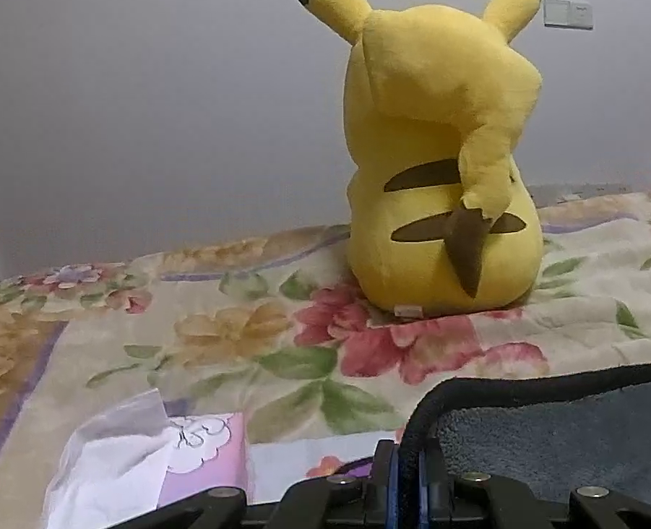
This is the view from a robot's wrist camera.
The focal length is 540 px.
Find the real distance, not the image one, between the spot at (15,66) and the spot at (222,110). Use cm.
They're about 71.5 cm apart.
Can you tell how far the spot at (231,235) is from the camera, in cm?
163.6 cm from the camera.
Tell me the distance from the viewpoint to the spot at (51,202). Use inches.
That's 61.7 in.
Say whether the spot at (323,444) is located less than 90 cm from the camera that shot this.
yes
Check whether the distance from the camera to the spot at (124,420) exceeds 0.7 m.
no
